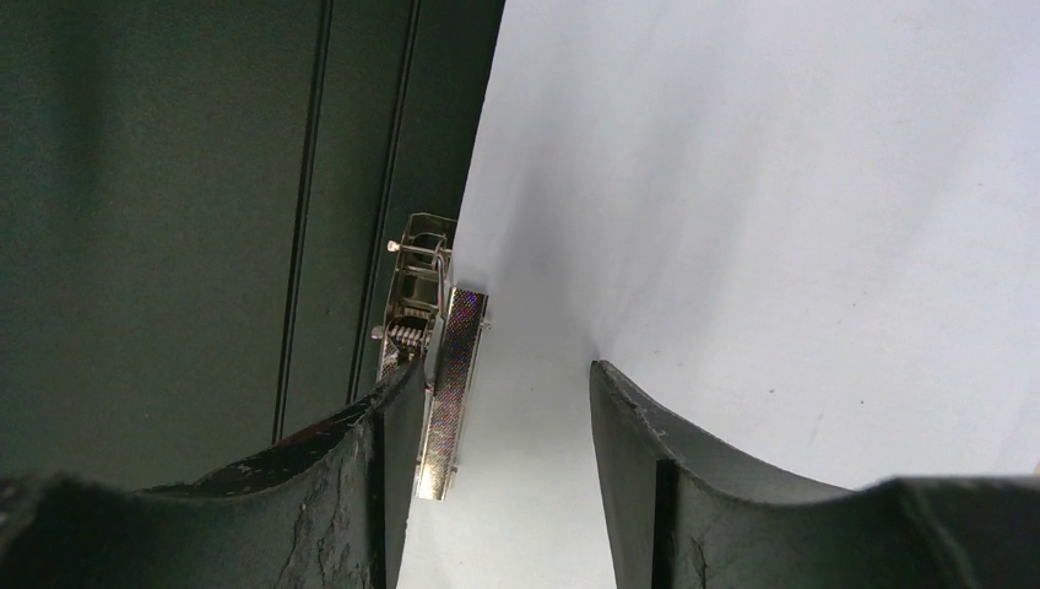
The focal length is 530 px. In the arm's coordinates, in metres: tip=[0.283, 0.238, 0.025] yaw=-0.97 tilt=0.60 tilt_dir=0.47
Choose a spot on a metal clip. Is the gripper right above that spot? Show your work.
Metal clip: at (427, 331)
Where the gripper would land: (504, 359)
Gap right in the image ≈ -0.022 m
Gap up in the image ≈ 0.010 m
Image right, in the arm's axes = (cos(yaw), sin(yaw)) = (cos(-0.97), sin(-0.97)) = (0.565, -0.825)
Image up, in the arm's axes = (-sin(yaw), cos(yaw)) = (0.825, 0.565)
Move = gap right * image right + gap up * image up = -0.022 * (0.565, -0.825) + 0.010 * (0.825, 0.565) = (-0.004, 0.024) m
New position = tip + move = (0.283, 0.238) + (-0.004, 0.024) = (0.279, 0.262) m
Distance to move = sqrt((-0.004)^2 + 0.024^2) = 0.024 m
Lined up (within 0.02 m)? 0.024 >= 0.02, so no
